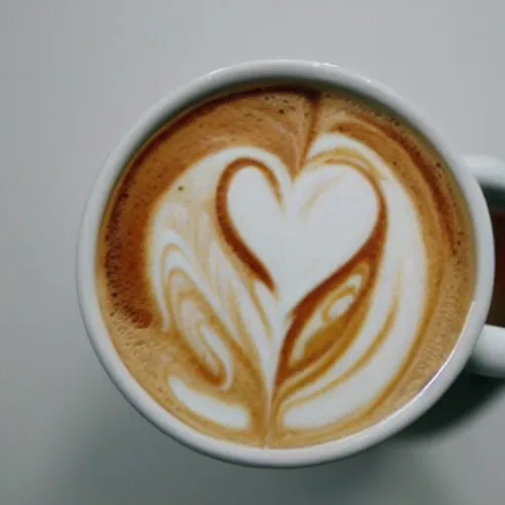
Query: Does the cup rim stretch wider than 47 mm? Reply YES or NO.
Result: YES
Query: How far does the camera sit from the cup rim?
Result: ~232 mm
